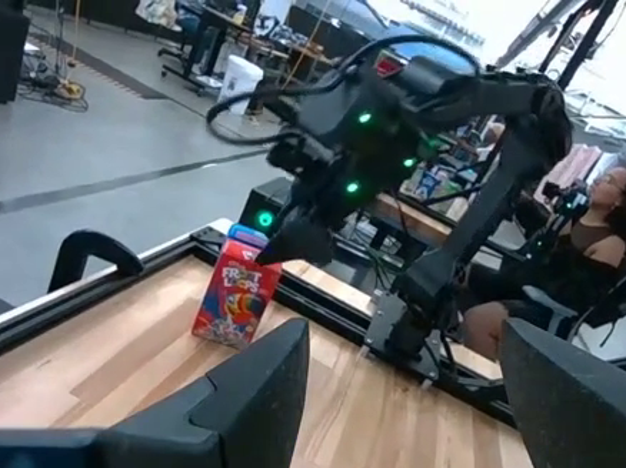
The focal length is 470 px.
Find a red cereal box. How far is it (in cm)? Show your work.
Pixel: (243, 280)
Endpoints: (221, 341), (261, 234)
Size in the image = √((261 − 221)² + (341 − 234)²) = 114 px
Physical size ≈ 14.2 cm
Depth = focal length × physical size ÷ size in the image = 470 × 14.2 ÷ 114 = 58.5 cm
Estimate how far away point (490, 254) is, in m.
1.906
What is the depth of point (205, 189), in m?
3.381
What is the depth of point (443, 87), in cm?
42.3
